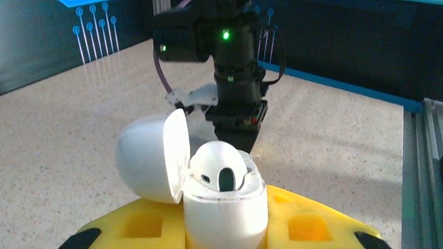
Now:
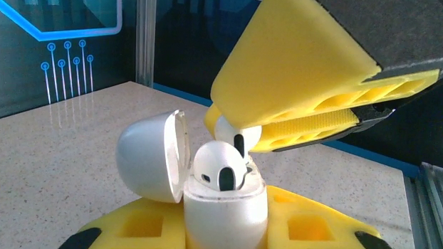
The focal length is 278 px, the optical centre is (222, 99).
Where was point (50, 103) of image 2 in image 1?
[85, 63]
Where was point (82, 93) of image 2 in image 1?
[110, 53]
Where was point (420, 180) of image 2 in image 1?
[420, 115]
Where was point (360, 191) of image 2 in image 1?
[361, 123]
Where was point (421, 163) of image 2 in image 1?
[424, 99]
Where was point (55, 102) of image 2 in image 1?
[88, 61]
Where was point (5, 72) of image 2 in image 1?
[45, 38]
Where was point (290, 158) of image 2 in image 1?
[300, 99]
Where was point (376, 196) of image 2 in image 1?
[375, 127]
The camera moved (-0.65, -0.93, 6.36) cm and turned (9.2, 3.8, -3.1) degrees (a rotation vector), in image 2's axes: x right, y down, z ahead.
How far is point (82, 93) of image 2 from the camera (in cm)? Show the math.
Match in image 1: (110, 53)
Lens distortion: small
With the camera's turn undone = (110, 53) rotated by (-9.2, -3.8, 3.1) degrees = (91, 91)
Parallax in x = 91 - 82 = 9 px, too small to triangulate
Depth by eye ≈ 68.0 cm
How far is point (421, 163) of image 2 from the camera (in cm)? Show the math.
Match in image 1: (424, 99)
Lens distortion: small
With the camera's turn undone = (424, 99) rotated by (-9.2, -3.8, 3.1) degrees = (398, 153)
Parallax in x = 398 - 421 = -23 px
Pixels from centre = 398 - 222 = 176 px
Depth = (focal length * move right - pixels from centre * move ahead) / parallax = (278 * (-0.65) - 176 * 6.36) / (-23) = (-180.7 - 1119.36) / (-23) = -1300.06 / (-23) = 56.5 cm
